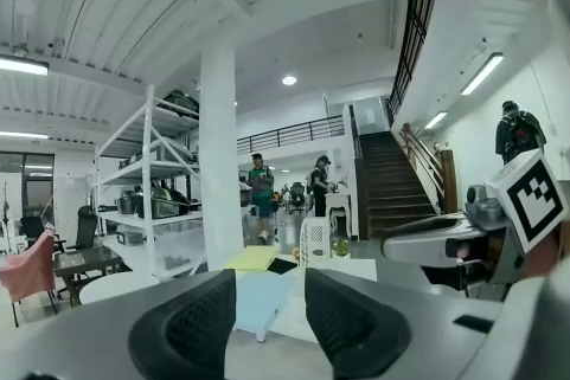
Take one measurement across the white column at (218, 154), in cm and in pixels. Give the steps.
Physical size ≈ 30.4 cm
Opposite edges: (199, 156), (236, 154)
Size in pixels = sqrt((236 - 199)^2 + (156 - 154)^2) = 37 px
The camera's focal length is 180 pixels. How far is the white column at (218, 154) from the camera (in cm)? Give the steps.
Distance from the camera = focal length * physical size / size in pixels = 180 * 30.4 / 37 = 147.9 cm
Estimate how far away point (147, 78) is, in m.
2.099
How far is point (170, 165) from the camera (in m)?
1.274
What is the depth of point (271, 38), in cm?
465.5
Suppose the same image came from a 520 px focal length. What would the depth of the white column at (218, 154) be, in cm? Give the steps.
Distance from the camera = focal length * physical size / size in pixels = 520 * 30.4 / 37 = 427.2 cm
